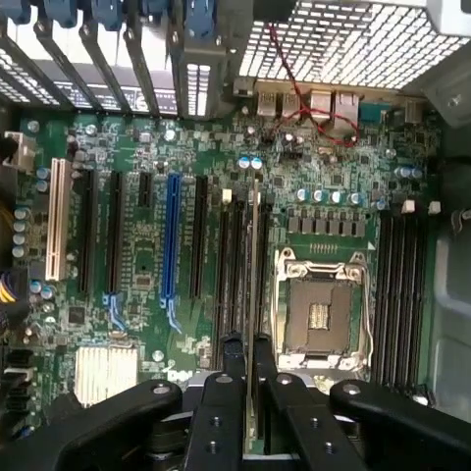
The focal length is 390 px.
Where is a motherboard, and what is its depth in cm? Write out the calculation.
Pixel: (151, 225)
Edges: (13, 270), (377, 259)
Apparent size = sqrt((377 - 13)^2 + (270 - 259)^2) = 364 px
Real size ≈ 27.0 cm
Depth = focal length * real size / apparent size = 390 * 27.0 / 364 = 28.9 cm
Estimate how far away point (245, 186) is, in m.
0.294
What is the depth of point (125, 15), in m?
0.167
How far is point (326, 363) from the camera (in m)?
0.296
